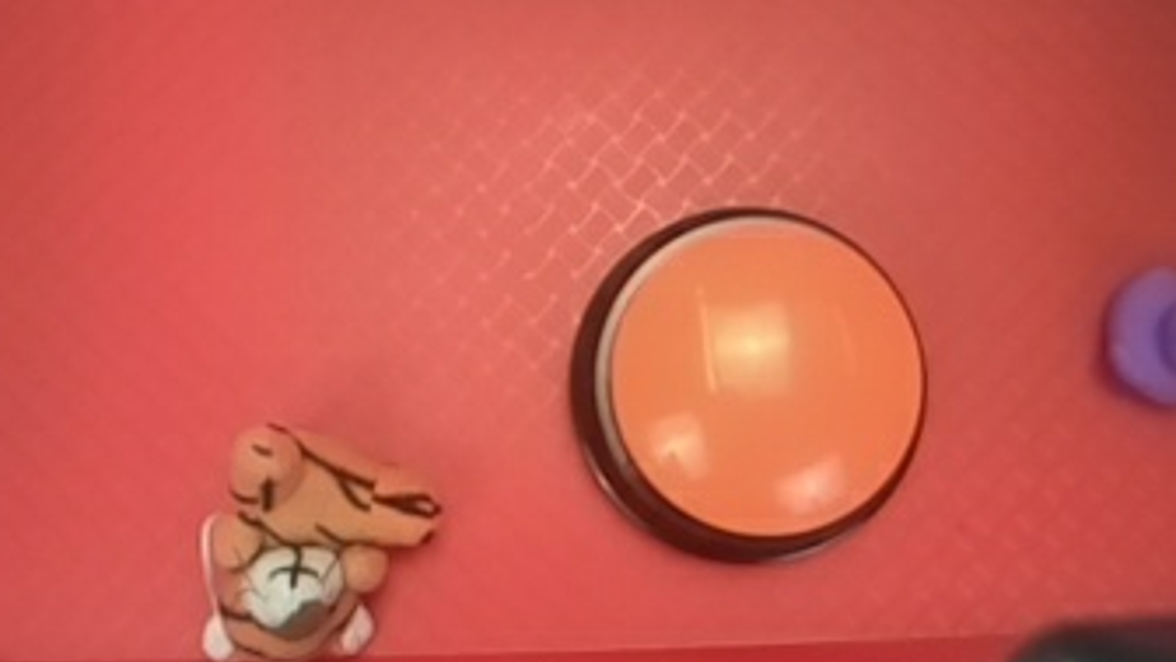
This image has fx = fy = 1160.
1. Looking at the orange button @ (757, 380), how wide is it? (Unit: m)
0.080 meters.
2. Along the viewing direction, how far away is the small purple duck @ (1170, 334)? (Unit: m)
0.290 meters.
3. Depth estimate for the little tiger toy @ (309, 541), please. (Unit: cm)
27.9 centimeters.
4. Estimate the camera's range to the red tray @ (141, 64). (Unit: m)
0.303 meters.
